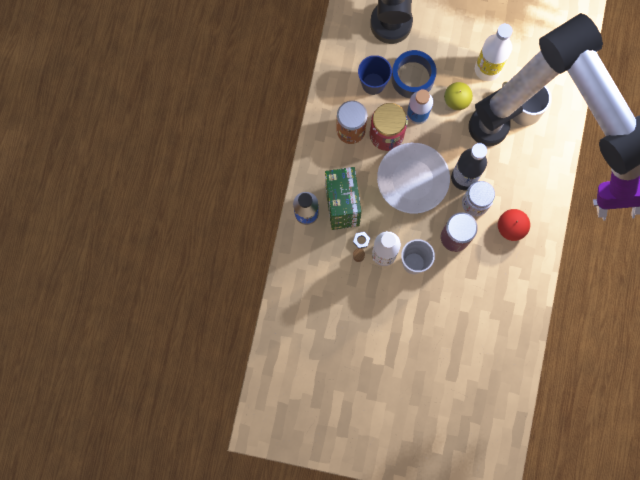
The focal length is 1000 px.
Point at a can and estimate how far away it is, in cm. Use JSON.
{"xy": [459, 232], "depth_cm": 210.2}
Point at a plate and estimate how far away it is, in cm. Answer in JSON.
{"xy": [413, 178], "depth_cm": 224.5}
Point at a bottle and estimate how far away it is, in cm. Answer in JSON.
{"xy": [306, 208], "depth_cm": 211.6}
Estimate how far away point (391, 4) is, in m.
2.132
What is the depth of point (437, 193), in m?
2.228
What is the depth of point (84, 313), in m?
3.045
